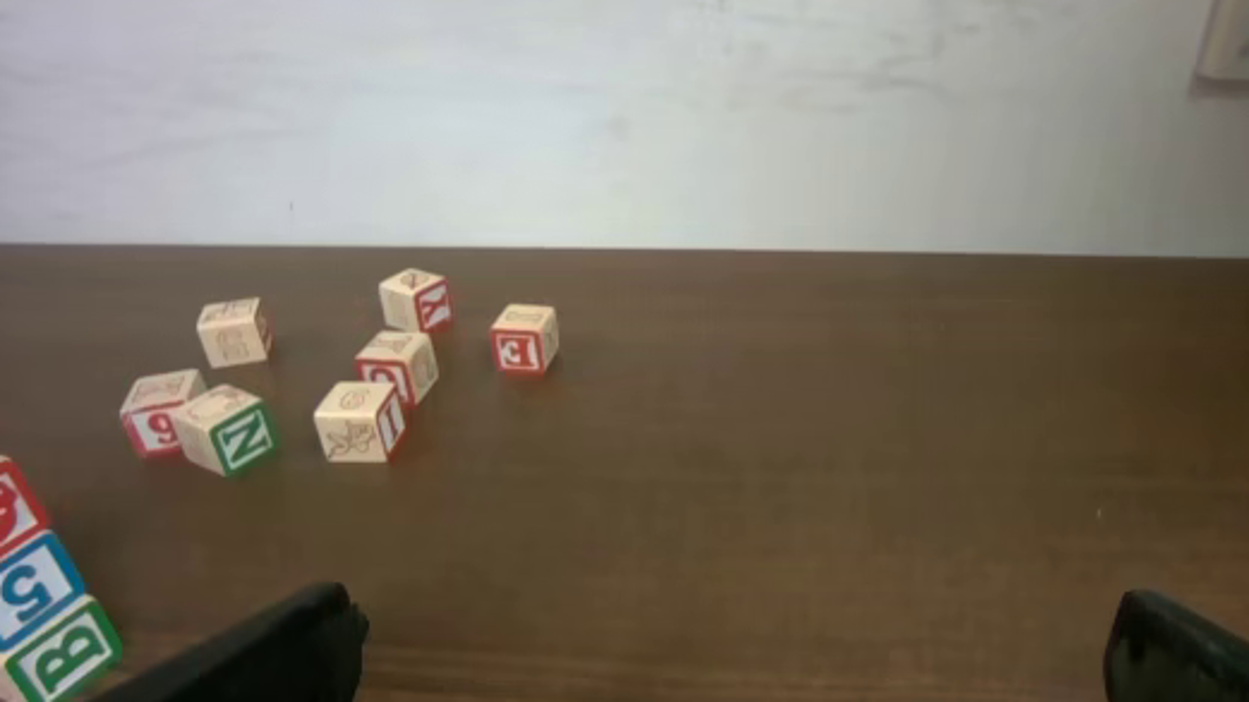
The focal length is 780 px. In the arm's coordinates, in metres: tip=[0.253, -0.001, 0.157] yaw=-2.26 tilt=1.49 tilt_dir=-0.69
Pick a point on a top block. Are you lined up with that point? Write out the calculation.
Top block: pixel (413, 293)
Going straight down, the gripper lands: below the picture
Offset right in the picture ≈ -0.201 m
Offset up in the picture ≈ 0.372 m
Picture right, in the arm's axes = (cos(yaw), sin(yaw)) = (cos(-2.26), sin(-2.26)) = (-0.636, -0.772)
Picture up, in the arm's axes = (-sin(yaw), cos(yaw)) = (0.772, -0.636)
Move = offset right × picture right + offset up × picture up = -0.201 × (-0.636, -0.772) + 0.372 × (0.772, -0.636) = (0.415, -0.081) m
Target = tip + move = (0.253, -0.001) + (0.415, -0.081) = (0.668, -0.082) m
Distance to move = √(0.415² + (-0.081)²) = 0.423 m
Lined up (within 0.02 m)? 0.423 ≥ 0.02, so no
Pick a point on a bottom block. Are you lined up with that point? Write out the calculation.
Bottom block: pixel (34, 674)
Going straight down, the gripper lands: below the picture
Offset right in the picture ≈ -0.236 m
Offset up in the picture ≈ 0.105 m
Picture right, in the arm's axes = (cos(yaw), sin(yaw)) = (cos(-2.26), sin(-2.26)) = (-0.636, -0.772)
Picture up, in the arm's axes = (-sin(yaw), cos(yaw)) = (0.772, -0.636)
Move = offset right × picture right + offset up × picture up = -0.236 × (-0.636, -0.772) + 0.105 × (0.772, -0.636) = (0.231, 0.115) m
Target = tip + move = (0.253, -0.001) + (0.231, 0.115) = (0.484, 0.114) m
Distance to move = √(0.231² + 0.115²) = 0.258 m
Lined up (within 0.02 m)? 0.258 ≥ 0.02, so no
